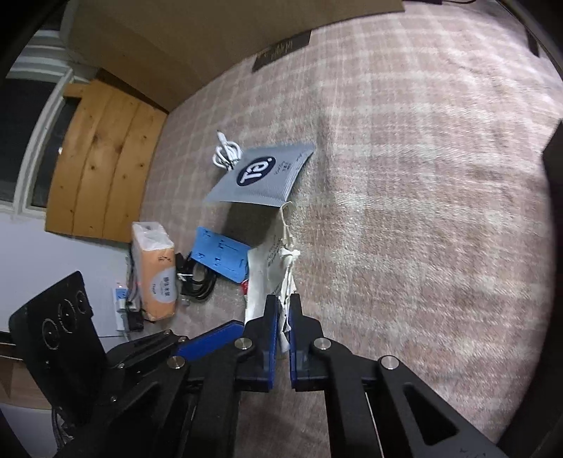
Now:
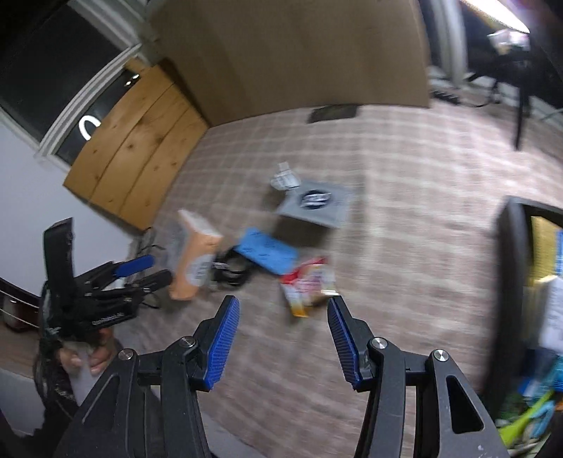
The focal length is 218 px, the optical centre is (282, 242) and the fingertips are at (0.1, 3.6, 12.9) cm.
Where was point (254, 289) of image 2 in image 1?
[221, 301]
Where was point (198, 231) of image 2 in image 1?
[145, 248]
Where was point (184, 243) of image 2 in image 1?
[139, 264]
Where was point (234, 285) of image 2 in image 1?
[200, 298]
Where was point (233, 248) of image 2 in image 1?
[190, 255]
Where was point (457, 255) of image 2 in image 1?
[491, 229]
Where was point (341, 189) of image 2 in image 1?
[296, 146]
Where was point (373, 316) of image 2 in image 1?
[361, 337]
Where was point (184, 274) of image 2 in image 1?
[151, 294]
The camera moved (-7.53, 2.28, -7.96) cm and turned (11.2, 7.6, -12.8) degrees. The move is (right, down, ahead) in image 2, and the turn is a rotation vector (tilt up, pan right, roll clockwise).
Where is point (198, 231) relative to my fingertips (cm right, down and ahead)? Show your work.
In image 1: (145, 248)
Lens distortion: too large to triangulate
Estimated depth ≈ 26.7 cm
Right of the camera ≈ -10.9 cm
Down from the camera ≈ -1.5 cm
Offset = (right, down, depth) − fingertips = (-10.9, -1.5, 26.7) − (0.1, 3.6, 12.9) = (-11.0, -5.1, 13.8) cm
Between the fingers? no
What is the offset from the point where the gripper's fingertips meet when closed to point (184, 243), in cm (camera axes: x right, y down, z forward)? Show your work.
In image 1: (139, 264)
Lens distortion: too large to triangulate
Estimated depth ≈ 27.0 cm
Right of the camera ≈ -13.0 cm
Down from the camera ≈ 0.2 cm
Offset = (right, down, depth) − fingertips = (-13.0, 0.2, 27.0) − (0.1, 3.6, 12.9) = (-13.1, -3.4, 14.1) cm
Between the fingers? no
